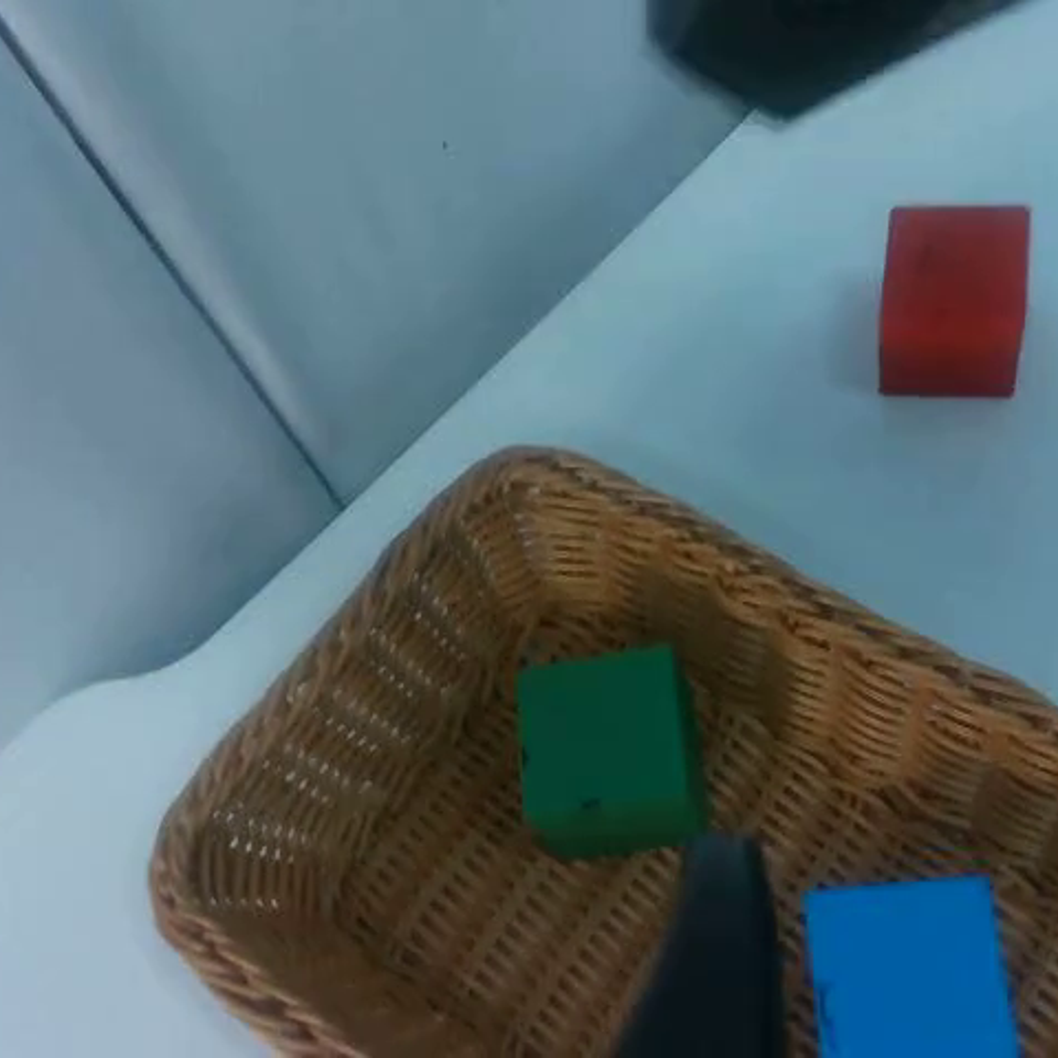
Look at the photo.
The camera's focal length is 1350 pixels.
How wide is the red cube @ (957, 300), for grasping purposes?
1. 0.09 m 2. 0.05 m 3. 0.03 m
2
The red cube @ (957, 300) length?
1. 0.07 m 2. 0.12 m
1
Estimate how far from the lens the green cube @ (607, 750) is.
1. 1.71 m 2. 0.83 m 3. 3.55 m 4. 0.40 m
4
Find the distance between the red cube @ (957, 300) and the camera.
1. 0.18 m 2. 0.29 m 3. 0.47 m 4. 0.11 m
3
I'd like the distance from the camera to the basket @ (338, 750).
1. 0.44 m 2. 0.21 m
1
